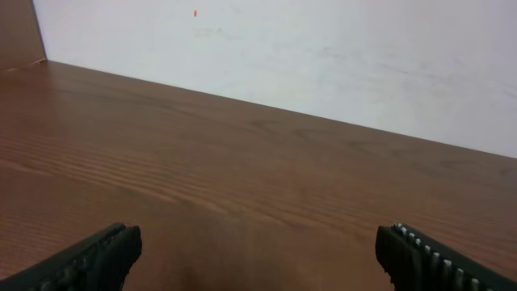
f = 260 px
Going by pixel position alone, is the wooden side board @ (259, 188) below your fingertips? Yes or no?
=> no
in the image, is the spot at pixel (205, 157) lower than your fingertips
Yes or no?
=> no
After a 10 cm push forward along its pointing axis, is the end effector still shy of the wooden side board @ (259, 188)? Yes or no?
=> yes
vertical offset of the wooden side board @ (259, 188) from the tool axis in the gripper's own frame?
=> down: 15.3 cm
